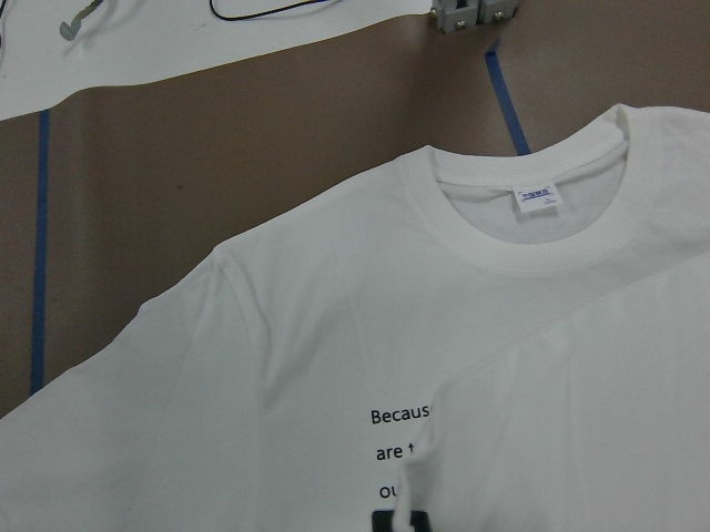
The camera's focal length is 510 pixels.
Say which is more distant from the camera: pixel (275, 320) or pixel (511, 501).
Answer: I think pixel (275, 320).
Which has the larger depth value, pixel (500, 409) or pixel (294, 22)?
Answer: Probably pixel (294, 22).
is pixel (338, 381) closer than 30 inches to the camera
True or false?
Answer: true
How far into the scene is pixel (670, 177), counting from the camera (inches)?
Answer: The camera is 14.9 inches from pixel (670, 177).
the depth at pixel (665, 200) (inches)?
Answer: I'd say 14.7 inches.
